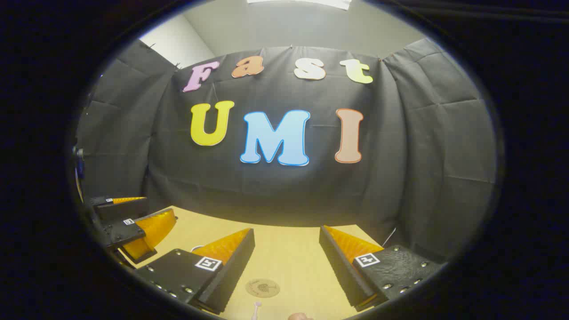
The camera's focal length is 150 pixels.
the spot at pixel (182, 244) distance to camera: 36.6cm
depth reading for the spot at pixel (262, 156): 74.1cm
depth to the spot at pixel (227, 113): 75.2cm
the spot at pixel (404, 191) depth value: 62.6cm
